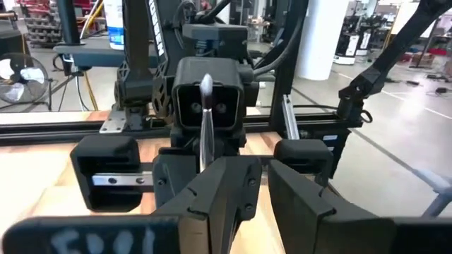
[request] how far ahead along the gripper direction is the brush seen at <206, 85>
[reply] around 5.1cm
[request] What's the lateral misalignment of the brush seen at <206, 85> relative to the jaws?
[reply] left: 2.4cm
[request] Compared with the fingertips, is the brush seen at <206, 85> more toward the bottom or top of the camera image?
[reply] top
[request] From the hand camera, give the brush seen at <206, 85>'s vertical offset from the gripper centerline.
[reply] up: 3.1cm
